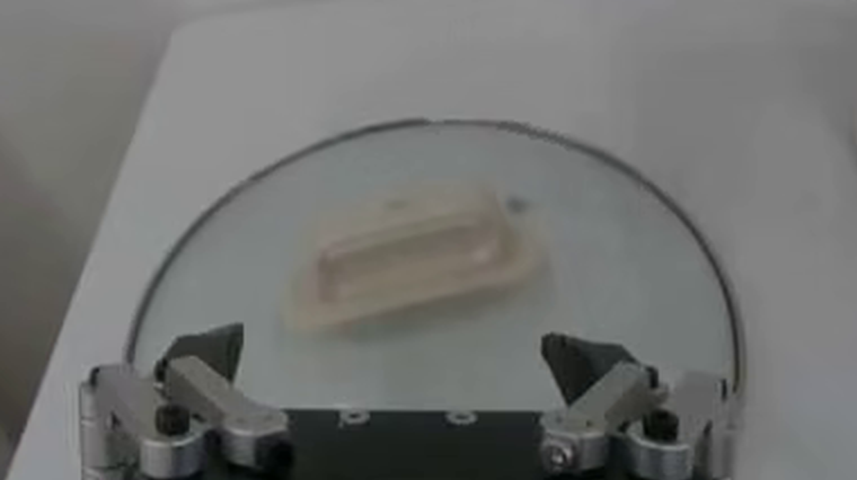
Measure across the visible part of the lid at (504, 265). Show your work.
Actual span ≈ 28.1 cm
Edge pixels: (161, 265), (718, 265)
Apparent span = 718 - 161 = 557 px
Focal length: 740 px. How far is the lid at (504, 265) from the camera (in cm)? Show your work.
Distance = focal length × actual span / apparent span = 740 × 28.1 / 557 = 37.3 cm
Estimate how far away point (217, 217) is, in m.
0.424
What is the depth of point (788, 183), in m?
0.378
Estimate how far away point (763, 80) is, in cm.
44.0
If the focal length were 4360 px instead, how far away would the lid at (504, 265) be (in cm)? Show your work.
Distance = focal length × actual span / apparent span = 4360 × 28.1 / 557 = 220.0 cm
